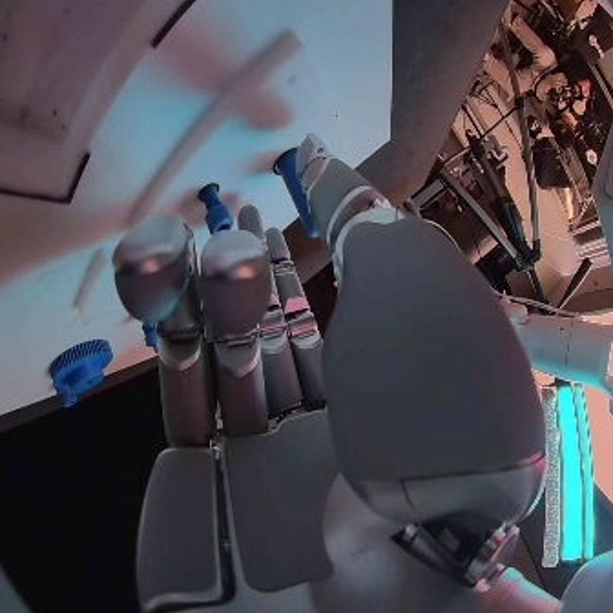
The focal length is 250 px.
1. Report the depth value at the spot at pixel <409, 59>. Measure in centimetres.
11.8 centimetres
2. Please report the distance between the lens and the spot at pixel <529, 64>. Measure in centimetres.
112.9 centimetres
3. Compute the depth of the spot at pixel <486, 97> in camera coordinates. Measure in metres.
1.680 metres
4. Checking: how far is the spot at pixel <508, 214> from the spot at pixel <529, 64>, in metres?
2.221 metres
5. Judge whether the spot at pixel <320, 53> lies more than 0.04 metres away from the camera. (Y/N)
Y
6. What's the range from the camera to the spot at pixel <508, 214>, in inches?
19.8 inches
